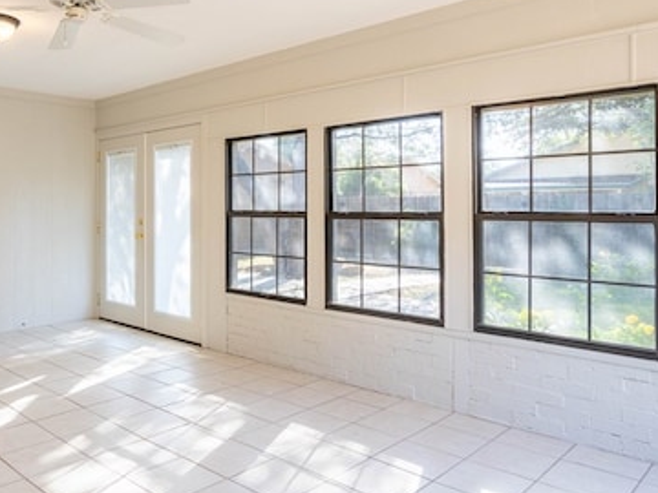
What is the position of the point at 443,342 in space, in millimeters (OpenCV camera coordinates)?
(734, 639, 4119)

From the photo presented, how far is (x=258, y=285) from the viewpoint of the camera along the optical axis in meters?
5.26

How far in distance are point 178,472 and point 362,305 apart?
2050 millimetres

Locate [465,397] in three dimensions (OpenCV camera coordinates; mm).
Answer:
(854, 977, 4031)

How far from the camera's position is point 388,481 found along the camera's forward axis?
2.98 metres

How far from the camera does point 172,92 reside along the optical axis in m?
5.78

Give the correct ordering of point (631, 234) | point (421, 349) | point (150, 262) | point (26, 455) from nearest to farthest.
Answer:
1. point (26, 455)
2. point (631, 234)
3. point (421, 349)
4. point (150, 262)

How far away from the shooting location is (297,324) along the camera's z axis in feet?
16.1

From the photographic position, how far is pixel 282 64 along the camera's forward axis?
4.90 m

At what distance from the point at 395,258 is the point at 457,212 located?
0.59 metres

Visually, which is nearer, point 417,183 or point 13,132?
point 417,183

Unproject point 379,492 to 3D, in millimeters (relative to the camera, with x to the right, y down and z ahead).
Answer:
(223, 1157, 2858)

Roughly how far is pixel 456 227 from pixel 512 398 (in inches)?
43.8

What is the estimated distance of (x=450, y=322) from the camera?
13.4 feet

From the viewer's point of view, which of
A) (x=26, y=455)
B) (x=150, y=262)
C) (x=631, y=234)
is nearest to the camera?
(x=26, y=455)

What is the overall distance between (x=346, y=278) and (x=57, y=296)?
12.0ft

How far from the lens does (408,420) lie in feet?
12.6

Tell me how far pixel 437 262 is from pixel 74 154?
176 inches

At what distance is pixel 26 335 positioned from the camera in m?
5.73

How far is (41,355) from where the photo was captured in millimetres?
4981

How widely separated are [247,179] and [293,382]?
1.87 meters

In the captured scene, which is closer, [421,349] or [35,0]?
[35,0]

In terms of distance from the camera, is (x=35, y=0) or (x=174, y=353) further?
(x=174, y=353)
